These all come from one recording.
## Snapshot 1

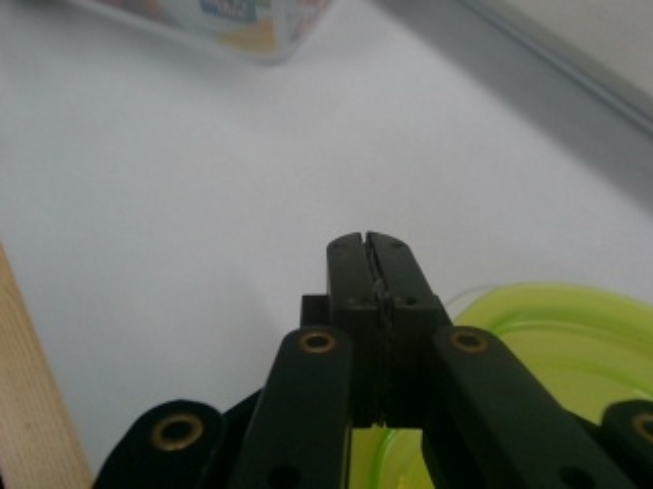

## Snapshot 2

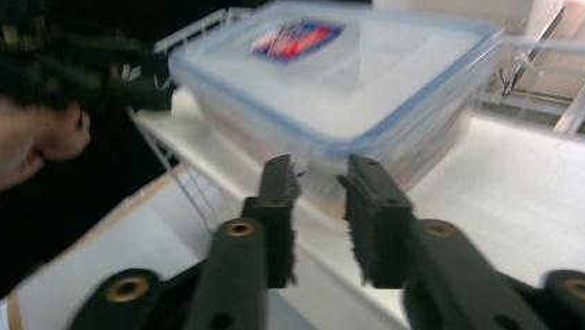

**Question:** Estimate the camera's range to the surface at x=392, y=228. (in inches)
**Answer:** About 3.0 in.

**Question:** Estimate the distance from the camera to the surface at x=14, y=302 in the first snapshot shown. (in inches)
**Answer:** About 6.7 in.

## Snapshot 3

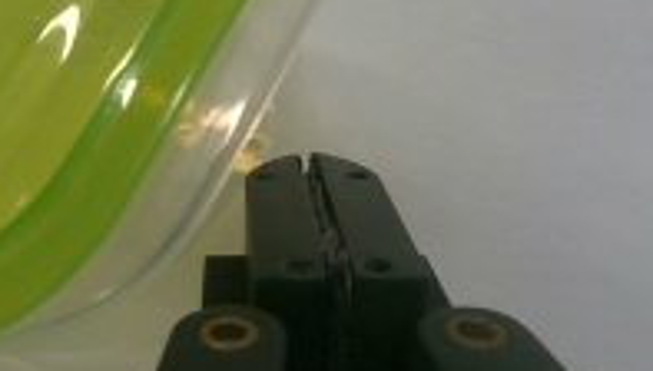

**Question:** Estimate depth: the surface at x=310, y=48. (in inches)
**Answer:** About 5.3 in.

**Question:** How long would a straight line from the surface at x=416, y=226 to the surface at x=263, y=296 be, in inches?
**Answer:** About 2.0 in.

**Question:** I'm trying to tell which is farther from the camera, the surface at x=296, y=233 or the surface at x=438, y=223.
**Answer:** The surface at x=438, y=223.

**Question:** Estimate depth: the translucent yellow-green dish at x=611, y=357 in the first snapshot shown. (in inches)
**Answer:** About 6.3 in.

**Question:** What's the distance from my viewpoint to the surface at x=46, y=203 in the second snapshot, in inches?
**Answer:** About 43.1 in.

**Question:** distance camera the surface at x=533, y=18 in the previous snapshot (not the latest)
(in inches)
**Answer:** About 49.5 in.

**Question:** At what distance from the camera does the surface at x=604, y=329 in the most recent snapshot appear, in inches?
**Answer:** About 4.5 in.

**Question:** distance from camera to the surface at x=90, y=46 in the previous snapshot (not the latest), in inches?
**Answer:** About 9.4 in.

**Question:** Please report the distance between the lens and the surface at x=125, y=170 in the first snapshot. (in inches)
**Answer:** About 7.9 in.

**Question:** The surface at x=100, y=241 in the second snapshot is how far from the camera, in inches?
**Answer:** About 19.5 in.

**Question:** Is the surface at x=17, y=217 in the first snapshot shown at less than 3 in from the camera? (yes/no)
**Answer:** No.

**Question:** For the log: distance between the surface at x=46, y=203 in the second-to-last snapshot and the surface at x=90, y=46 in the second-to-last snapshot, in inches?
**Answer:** About 45.2 in.

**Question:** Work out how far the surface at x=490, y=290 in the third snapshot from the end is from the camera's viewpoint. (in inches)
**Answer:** About 6.8 in.

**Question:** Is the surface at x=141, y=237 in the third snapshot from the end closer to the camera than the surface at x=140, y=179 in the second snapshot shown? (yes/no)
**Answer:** Yes.

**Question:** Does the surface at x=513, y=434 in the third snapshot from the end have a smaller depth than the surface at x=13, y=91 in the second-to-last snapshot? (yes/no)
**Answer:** Yes.

